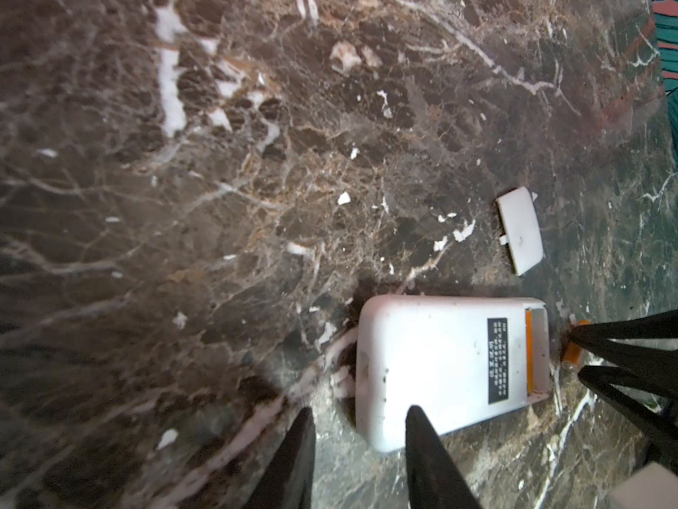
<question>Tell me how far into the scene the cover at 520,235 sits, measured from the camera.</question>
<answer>18.6 cm</answer>
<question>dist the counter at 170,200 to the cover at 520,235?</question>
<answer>19.1 cm</answer>
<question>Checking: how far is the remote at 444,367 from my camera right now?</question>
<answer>12.4 cm</answer>
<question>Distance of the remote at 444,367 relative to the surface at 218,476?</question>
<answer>8.8 cm</answer>
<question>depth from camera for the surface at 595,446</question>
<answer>23.3 cm</answer>
